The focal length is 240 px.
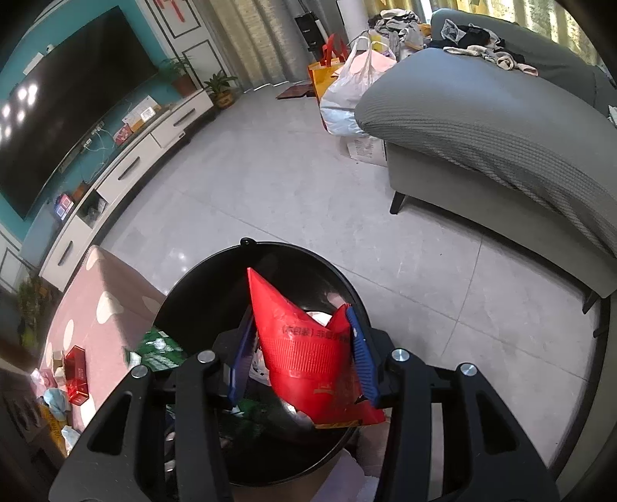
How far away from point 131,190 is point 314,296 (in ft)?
6.248

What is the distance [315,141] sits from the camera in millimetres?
1054

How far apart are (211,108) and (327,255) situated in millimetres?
1897

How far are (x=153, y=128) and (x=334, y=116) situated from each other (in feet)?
4.914

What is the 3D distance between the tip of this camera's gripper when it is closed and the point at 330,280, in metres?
0.071

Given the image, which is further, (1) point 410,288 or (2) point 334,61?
(2) point 334,61

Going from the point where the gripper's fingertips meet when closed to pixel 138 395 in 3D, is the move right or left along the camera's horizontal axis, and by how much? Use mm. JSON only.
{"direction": "left", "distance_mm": 52}

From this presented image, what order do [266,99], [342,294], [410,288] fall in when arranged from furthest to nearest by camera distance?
[266,99] → [410,288] → [342,294]

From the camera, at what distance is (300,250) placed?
20.0 centimetres

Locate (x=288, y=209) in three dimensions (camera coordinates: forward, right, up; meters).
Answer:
(0.849, -0.064, 0.148)

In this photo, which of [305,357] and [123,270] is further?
[123,270]

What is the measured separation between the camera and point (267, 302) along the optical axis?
0.098m

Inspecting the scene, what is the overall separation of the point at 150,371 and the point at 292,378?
2.16 inches

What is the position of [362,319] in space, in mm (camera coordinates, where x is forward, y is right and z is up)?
(99, 25, -30)

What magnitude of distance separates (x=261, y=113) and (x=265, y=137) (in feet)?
1.471

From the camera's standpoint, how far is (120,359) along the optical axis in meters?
0.204

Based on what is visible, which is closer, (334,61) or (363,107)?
(363,107)

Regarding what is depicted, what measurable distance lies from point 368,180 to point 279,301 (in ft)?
2.625

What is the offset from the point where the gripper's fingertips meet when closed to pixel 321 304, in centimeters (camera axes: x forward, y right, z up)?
(10.0, 1.4, -1.6)

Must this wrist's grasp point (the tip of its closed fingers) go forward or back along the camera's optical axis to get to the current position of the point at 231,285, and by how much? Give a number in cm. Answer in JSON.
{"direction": "forward", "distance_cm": 12.3}

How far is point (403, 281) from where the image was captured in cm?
58.1

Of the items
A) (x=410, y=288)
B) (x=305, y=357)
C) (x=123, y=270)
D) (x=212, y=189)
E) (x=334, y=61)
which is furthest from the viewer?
(x=212, y=189)

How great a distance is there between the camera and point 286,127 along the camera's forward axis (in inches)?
48.80

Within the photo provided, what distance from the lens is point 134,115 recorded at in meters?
1.346

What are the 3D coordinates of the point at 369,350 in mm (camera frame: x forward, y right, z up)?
(78, 23, -36)

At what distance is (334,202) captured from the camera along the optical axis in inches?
31.47

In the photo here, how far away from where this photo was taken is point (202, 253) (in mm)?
872
